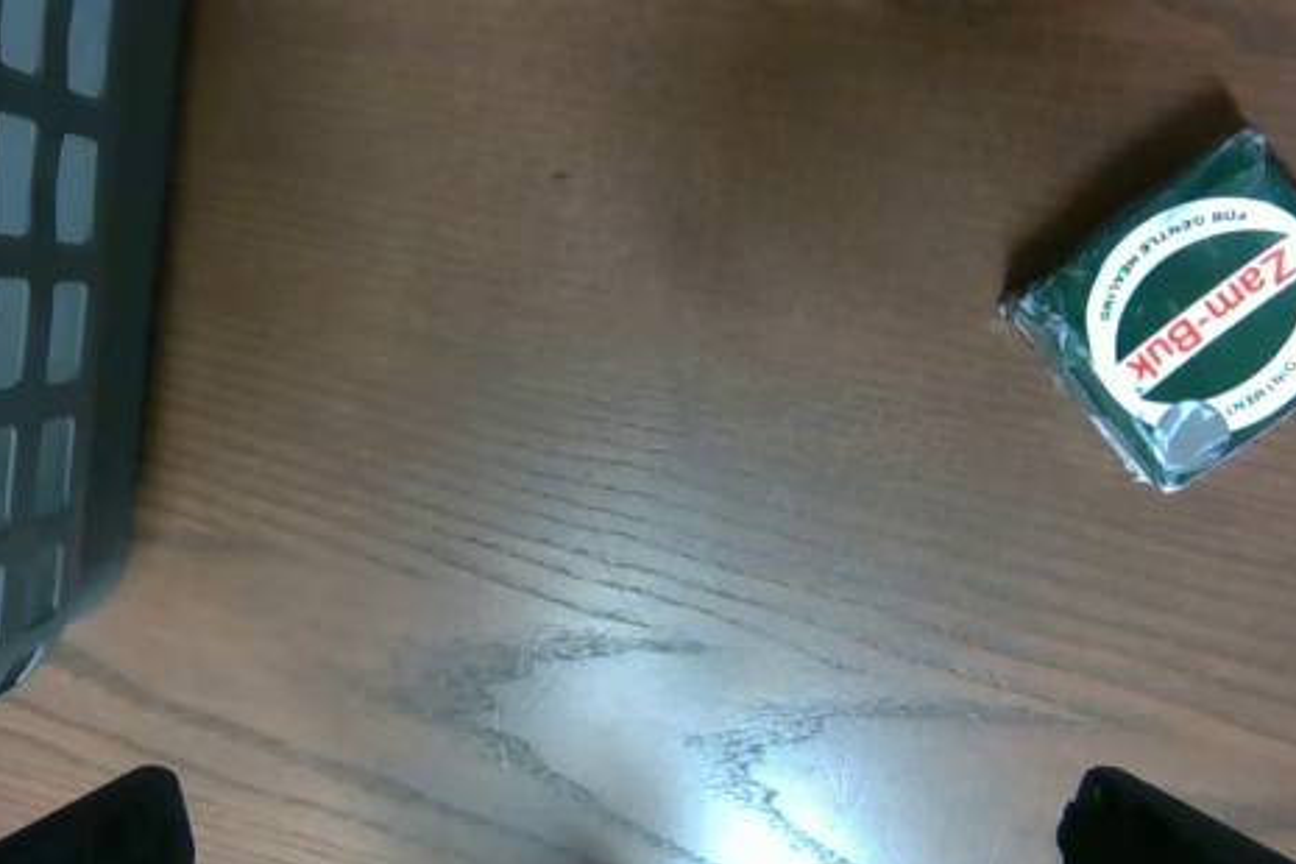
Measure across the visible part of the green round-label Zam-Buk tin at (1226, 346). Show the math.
Physical size ≈ 6.1 cm
Opposite edges: (1131, 214), (1279, 420)
Size in pixels = √((1279 - 1131)² + (420 - 214)²) = 254 px
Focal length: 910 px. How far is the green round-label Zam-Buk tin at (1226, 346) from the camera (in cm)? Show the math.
Depth = focal length × physical size / size in pixels = 910 × 6.1 / 254 = 21.9 cm
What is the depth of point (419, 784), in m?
0.30
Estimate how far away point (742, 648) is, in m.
0.28
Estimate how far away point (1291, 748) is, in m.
0.25
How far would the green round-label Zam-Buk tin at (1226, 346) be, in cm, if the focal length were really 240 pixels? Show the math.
Depth = focal length × physical size / size in pixels = 240 × 6.1 / 254 = 5.8 cm
